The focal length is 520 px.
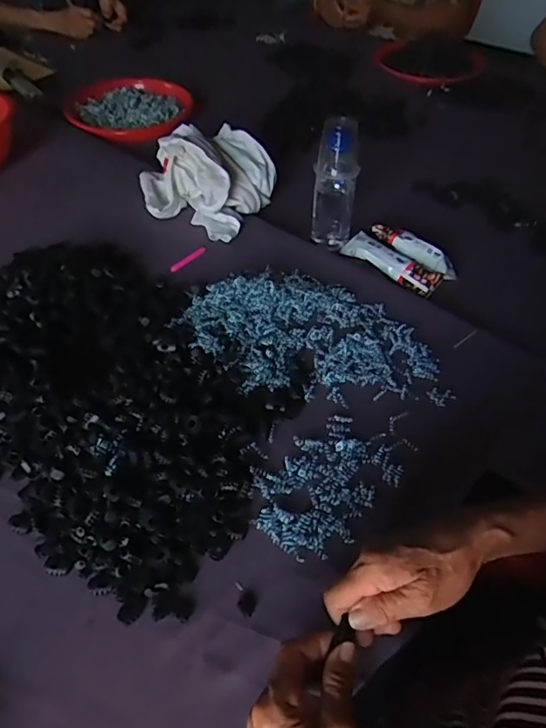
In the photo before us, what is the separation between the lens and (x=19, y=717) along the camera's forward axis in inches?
15.48

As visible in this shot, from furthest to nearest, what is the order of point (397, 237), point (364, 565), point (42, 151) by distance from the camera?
point (42, 151)
point (397, 237)
point (364, 565)

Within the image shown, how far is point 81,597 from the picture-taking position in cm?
44.6

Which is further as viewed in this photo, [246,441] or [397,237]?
[397,237]

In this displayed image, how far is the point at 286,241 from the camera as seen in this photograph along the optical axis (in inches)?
31.17

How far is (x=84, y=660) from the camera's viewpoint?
0.417 meters

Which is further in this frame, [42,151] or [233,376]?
[42,151]

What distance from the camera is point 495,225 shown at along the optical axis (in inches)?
33.71

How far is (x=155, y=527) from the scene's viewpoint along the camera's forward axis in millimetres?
471

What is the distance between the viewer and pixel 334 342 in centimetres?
65.2

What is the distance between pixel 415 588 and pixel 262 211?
0.662 m

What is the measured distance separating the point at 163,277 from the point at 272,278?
0.495 ft

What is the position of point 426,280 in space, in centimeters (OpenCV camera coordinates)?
(21.7, -11.9, 73.5)

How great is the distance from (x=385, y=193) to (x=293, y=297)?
1.146ft

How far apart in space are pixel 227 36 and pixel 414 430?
1.183m

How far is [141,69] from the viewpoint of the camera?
1.429m

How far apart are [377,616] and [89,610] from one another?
243mm

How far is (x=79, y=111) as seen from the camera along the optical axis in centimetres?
112.1

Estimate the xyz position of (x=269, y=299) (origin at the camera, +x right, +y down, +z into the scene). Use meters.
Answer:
(-0.004, -0.085, 0.681)

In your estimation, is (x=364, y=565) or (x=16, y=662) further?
(x=16, y=662)

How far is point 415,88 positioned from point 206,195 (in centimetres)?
71.8

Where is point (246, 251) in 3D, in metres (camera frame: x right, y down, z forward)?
(-0.039, -0.167, 0.772)

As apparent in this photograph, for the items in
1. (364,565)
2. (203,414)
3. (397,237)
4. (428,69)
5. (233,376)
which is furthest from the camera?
(428,69)
